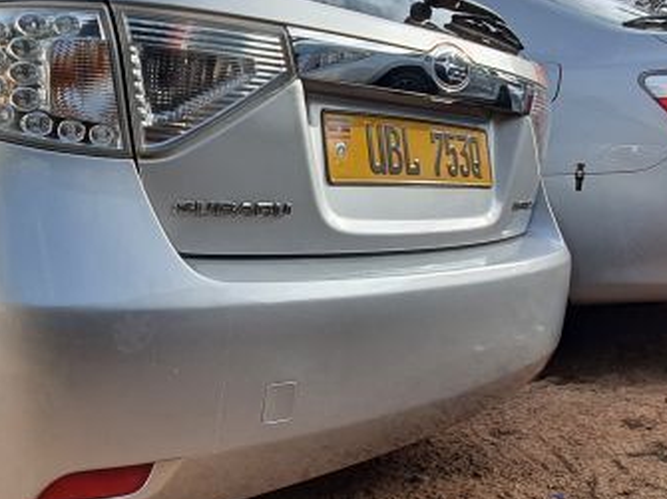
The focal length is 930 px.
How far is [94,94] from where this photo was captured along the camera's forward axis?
1.29 metres

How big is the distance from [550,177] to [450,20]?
1310 millimetres

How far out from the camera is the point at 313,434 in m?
1.53

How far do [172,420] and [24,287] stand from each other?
30 cm

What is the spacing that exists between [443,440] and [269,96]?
1.50 metres

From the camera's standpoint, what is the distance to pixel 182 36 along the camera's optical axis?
4.48 ft

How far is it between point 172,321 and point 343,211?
17.3 inches

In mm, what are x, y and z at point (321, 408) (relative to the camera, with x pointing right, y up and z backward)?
(-23, -259, -1518)

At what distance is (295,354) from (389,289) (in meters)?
0.25

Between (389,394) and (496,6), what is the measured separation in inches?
92.1

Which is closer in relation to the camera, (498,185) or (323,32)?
(323,32)

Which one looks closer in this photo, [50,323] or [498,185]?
[50,323]

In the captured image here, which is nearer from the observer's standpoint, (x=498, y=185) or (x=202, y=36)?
(x=202, y=36)

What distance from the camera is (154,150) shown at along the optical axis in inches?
52.2

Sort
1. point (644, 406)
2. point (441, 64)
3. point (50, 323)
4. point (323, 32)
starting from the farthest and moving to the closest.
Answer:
point (644, 406), point (441, 64), point (323, 32), point (50, 323)

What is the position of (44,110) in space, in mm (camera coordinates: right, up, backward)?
(-404, 195, -1259)

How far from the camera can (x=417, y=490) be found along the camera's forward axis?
2.34 m

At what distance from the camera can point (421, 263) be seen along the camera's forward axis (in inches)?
69.3

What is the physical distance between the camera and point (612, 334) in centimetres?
398

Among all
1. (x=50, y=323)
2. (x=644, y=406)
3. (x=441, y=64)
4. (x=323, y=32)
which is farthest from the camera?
(x=644, y=406)

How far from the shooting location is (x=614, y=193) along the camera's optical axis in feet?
10.6

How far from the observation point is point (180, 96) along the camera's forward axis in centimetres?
136

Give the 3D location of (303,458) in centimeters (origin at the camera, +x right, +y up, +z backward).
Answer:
(-5, -35, -156)
